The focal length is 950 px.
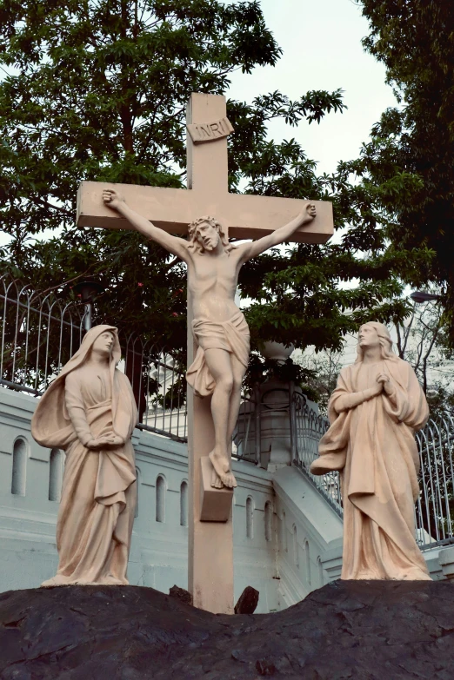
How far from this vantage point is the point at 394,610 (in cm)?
479

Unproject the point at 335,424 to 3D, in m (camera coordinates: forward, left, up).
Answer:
(6.08, -0.69, -0.54)

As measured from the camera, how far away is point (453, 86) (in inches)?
712

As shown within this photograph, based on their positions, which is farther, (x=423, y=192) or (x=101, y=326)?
(x=423, y=192)

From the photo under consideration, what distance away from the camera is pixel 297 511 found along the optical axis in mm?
10414

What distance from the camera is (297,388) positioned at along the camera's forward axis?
1150 cm

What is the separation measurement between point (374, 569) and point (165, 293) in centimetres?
643

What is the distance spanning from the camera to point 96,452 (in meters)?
5.93

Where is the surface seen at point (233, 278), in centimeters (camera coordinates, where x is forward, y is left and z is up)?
(695, -5, 45)

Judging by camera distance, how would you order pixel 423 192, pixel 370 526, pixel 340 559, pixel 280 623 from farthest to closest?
pixel 423 192 → pixel 340 559 → pixel 370 526 → pixel 280 623

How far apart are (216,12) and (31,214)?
374cm

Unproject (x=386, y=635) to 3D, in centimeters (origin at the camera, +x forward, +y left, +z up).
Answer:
(457, -77, -142)

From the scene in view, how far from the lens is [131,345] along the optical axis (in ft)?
36.3

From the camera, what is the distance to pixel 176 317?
11398 millimetres

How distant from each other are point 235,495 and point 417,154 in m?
11.1

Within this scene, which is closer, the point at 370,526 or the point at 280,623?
the point at 280,623

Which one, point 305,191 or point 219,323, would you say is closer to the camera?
point 219,323

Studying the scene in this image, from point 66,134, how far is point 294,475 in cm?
548

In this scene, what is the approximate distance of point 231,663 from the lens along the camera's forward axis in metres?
4.36

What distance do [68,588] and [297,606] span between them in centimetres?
126

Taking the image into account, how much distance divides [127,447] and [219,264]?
5.33ft

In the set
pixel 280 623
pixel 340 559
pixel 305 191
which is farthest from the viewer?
pixel 305 191

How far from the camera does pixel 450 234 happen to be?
1912cm
